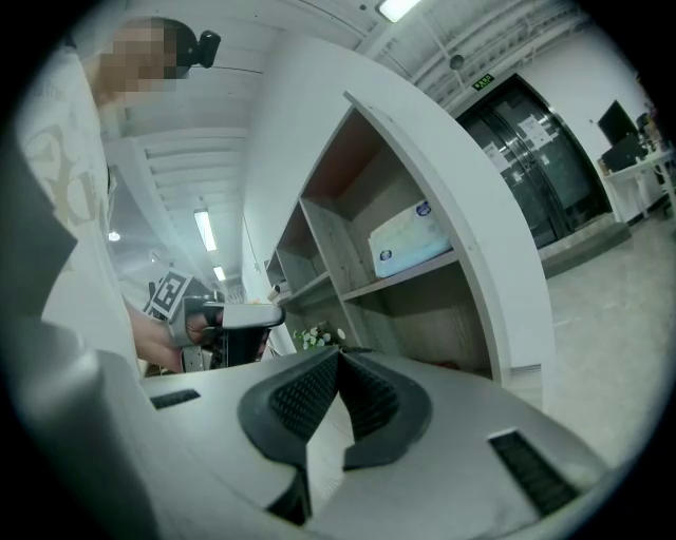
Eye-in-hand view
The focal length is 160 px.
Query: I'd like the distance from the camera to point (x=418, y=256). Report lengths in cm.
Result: 22.5 centimeters
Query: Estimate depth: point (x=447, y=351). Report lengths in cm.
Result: 30.7 centimeters
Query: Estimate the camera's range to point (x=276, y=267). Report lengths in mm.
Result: 851 millimeters
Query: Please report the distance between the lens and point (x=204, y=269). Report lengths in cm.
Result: 325.5 centimeters
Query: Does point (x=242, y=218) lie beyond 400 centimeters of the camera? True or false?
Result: false
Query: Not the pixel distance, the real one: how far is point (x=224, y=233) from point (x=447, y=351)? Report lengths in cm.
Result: 342.9 centimeters
